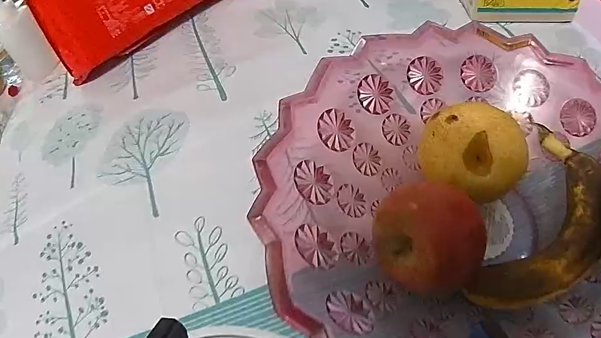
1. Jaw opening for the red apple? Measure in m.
About 0.062 meters
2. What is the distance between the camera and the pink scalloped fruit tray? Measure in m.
About 0.261 meters
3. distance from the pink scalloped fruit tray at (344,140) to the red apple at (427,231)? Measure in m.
About 0.096 meters
